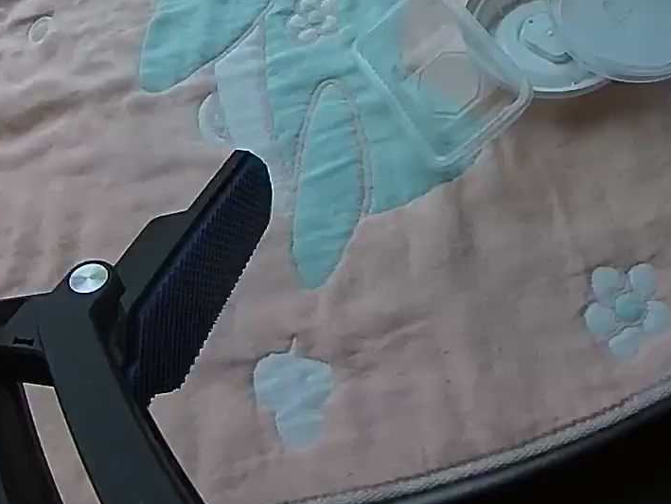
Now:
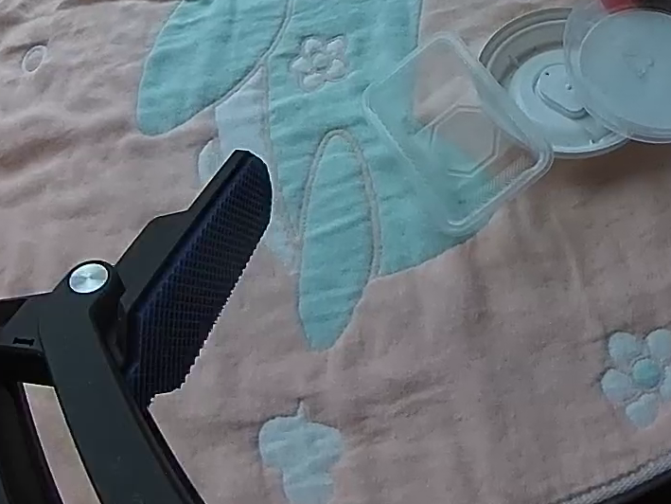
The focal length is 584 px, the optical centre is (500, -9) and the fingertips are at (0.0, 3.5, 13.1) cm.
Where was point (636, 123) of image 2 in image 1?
[615, 63]
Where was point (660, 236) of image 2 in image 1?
[639, 175]
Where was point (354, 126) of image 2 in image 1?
[346, 75]
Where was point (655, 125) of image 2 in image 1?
[634, 65]
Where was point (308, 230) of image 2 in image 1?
[301, 174]
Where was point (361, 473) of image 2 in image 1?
[350, 408]
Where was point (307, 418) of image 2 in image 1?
[299, 354]
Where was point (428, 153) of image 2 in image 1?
[416, 98]
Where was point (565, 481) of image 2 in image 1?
[549, 414]
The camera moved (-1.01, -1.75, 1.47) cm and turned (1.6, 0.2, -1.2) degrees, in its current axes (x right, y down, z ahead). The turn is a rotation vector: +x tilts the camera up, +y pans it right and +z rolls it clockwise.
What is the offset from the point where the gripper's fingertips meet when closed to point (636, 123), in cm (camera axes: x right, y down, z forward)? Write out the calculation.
Match in image 1: (615, 63)
Lens distortion: too large to triangulate
Depth by eye: about 26.7 cm
Right of the camera: about 6.4 cm
Down from the camera: about 6.2 cm
Offset = (right, down, depth) - fingertips = (6.4, 6.2, 26.7) - (0.0, 3.5, 13.1) = (6.4, 2.7, 13.6) cm
Between the fingers? no
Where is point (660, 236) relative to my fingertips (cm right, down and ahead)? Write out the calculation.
Match in image 1: (639, 175)
Lens distortion: too large to triangulate
Depth by eye: about 24.8 cm
Right of the camera: about 7.4 cm
Down from the camera: about 11.4 cm
Offset = (right, down, depth) - fingertips = (7.4, 11.4, 24.8) - (0.0, 3.5, 13.1) = (7.4, 7.9, 11.7) cm
Between the fingers? no
